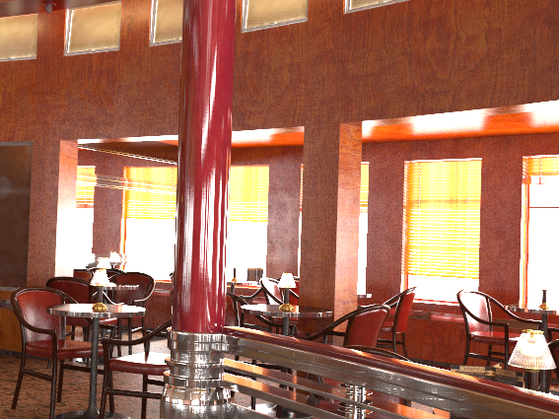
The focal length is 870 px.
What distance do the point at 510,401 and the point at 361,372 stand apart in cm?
59

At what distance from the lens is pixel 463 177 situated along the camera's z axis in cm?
880

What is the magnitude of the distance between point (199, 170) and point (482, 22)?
2963 mm

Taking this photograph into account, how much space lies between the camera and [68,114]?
314 inches

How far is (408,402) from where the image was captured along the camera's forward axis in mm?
3330

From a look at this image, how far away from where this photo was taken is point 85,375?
7.25 m

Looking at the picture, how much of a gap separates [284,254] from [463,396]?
25.2ft

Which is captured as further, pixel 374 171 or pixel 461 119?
pixel 374 171

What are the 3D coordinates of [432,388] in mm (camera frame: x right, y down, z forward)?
(399, 472, 2352)

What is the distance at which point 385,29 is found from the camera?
6.11 meters

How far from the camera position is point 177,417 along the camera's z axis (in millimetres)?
3202

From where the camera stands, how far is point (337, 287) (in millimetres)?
6333

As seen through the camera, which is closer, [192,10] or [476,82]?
[192,10]

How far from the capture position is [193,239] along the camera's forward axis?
3250 millimetres

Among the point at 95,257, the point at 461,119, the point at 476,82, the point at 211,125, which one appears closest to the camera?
the point at 211,125

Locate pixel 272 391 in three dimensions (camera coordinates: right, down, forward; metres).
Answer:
(-0.03, 0.63, 3.04)

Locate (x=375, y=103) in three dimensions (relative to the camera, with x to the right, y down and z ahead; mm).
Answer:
(656, -738, 6148)

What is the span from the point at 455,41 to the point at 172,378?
132 inches

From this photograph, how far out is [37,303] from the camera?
595cm

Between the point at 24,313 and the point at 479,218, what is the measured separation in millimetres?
4712

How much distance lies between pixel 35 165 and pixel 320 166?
10.1 feet

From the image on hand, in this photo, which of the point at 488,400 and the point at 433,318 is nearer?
the point at 488,400

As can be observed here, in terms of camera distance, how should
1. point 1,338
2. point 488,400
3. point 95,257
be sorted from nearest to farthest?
point 488,400, point 1,338, point 95,257
